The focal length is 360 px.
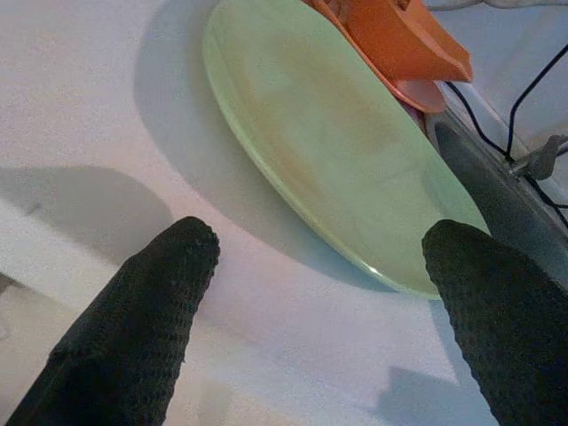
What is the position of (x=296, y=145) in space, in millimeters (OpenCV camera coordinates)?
(4, -34, 180)

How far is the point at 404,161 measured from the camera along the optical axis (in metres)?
0.270

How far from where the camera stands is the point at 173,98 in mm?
149

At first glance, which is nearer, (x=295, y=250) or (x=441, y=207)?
(x=295, y=250)

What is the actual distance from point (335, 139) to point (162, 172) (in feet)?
0.391

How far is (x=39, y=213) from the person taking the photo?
9.5 cm

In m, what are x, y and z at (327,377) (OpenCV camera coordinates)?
(0.014, 0.059, 0.129)

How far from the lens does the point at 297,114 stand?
200 mm

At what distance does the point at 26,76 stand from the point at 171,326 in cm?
9.6

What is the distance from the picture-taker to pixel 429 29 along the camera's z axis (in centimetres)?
41.6

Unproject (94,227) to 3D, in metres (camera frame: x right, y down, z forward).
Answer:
(-0.056, 0.004, 0.103)

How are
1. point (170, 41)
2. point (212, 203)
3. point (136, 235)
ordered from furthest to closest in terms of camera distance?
1. point (170, 41)
2. point (212, 203)
3. point (136, 235)

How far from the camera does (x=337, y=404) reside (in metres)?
0.130

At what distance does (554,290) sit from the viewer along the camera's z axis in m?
0.065

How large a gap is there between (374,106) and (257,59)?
121 mm

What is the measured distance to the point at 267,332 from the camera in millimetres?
120

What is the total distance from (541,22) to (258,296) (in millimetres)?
577

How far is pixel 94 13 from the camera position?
14.5 centimetres

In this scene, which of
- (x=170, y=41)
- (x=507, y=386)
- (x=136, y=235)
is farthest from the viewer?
(x=170, y=41)

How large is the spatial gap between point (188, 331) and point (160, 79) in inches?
4.38

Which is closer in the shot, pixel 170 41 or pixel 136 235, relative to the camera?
pixel 136 235

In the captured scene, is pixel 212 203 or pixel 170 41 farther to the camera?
pixel 170 41

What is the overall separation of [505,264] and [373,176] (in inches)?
6.15
